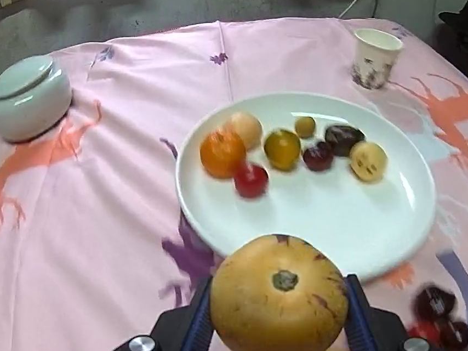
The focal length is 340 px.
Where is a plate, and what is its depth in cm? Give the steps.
Position in the image: (311, 226)
Opposite edges: (178, 158), (436, 204)
Size in pixels = sqrt((436 - 178)^2 + (204 - 158)^2) = 262 px
Actual size ≈ 25.2 cm
Distance = focal length * actual size / size in pixels = 340 * 25.2 / 262 = 32.7 cm
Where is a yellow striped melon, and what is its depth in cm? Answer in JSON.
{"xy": [278, 306], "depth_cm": 9.5}
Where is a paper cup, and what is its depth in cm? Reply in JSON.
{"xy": [377, 58], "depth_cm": 42.3}
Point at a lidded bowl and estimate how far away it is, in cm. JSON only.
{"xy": [29, 102], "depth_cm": 34.4}
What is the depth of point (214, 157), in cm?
31.8
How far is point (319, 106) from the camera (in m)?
0.405
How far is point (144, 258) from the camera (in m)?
0.278
